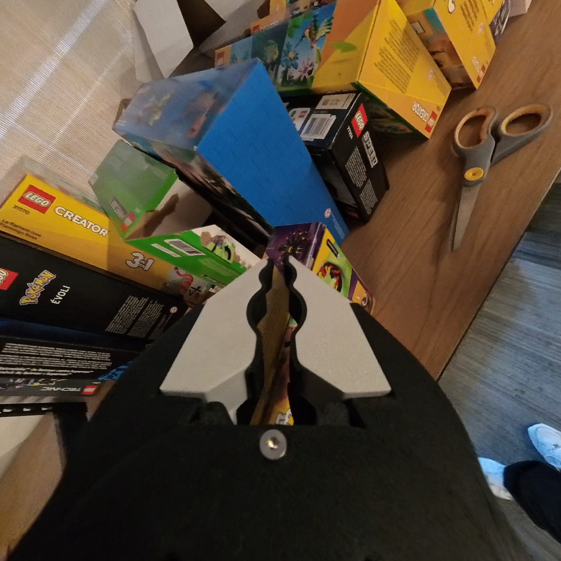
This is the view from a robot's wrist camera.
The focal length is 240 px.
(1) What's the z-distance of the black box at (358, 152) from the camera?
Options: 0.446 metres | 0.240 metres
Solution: 0.240 metres
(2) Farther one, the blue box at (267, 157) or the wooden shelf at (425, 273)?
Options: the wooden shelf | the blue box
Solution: the wooden shelf
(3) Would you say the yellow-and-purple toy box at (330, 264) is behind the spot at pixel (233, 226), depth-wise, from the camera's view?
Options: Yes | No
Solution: No
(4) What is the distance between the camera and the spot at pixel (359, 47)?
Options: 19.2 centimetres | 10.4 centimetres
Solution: 19.2 centimetres
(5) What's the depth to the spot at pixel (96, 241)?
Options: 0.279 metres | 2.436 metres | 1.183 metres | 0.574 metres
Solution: 0.279 metres
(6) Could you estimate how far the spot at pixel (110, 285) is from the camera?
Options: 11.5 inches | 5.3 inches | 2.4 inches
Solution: 11.5 inches
